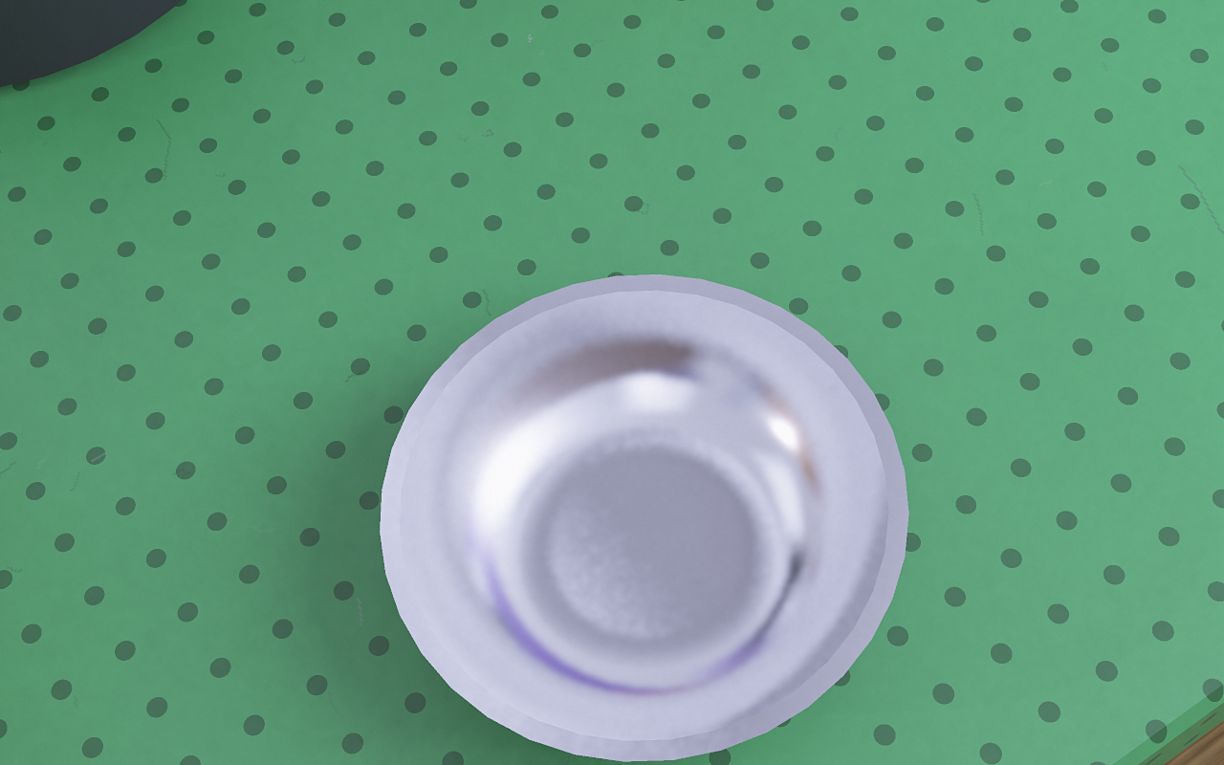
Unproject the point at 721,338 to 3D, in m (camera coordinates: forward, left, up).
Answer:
(0.289, -0.018, 0.007)

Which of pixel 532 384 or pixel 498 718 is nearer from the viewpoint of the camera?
pixel 498 718

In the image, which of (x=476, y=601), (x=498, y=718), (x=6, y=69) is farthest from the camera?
(x=6, y=69)

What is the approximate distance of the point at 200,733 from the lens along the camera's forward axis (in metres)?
0.279

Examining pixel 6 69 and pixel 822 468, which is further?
pixel 6 69

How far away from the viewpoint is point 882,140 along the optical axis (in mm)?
324

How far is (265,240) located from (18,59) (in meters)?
0.060

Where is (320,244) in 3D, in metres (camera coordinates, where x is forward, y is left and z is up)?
(0.320, 0.052, 0.025)

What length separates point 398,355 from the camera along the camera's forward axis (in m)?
0.309

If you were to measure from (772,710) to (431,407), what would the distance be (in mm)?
71

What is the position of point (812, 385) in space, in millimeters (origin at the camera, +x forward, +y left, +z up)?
(283, -32, -1)

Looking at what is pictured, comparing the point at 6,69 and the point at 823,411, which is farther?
the point at 6,69

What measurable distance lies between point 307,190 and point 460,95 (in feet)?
0.112

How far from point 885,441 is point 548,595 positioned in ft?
0.192

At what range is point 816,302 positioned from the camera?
309 mm

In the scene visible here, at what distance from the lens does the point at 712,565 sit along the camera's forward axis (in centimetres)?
28.3

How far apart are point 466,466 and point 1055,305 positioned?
0.345 feet

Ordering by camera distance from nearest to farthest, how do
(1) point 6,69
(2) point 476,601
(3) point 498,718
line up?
(3) point 498,718 < (2) point 476,601 < (1) point 6,69

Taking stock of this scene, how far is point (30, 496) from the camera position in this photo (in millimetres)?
300

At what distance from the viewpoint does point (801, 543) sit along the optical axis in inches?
11.13

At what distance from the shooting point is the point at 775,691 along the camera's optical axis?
0.859ft

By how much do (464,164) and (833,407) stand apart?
0.089 m

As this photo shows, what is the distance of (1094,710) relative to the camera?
27.3 cm
